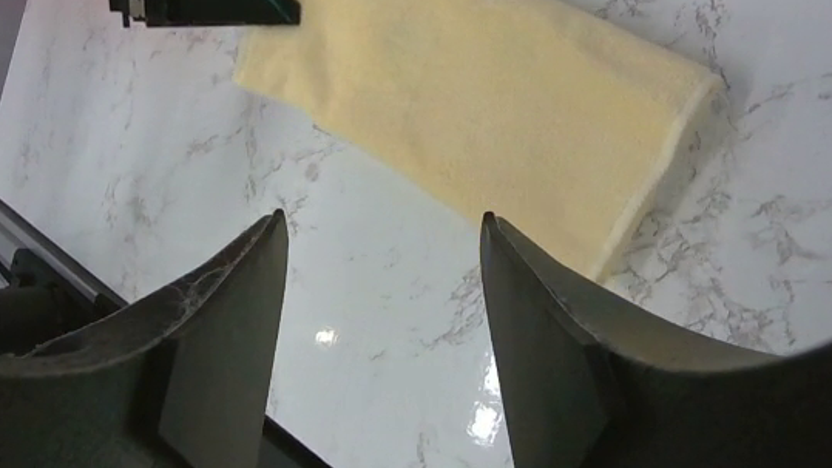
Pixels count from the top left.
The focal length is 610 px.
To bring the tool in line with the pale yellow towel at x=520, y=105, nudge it right.
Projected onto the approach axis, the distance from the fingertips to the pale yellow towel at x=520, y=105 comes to 0.133m.
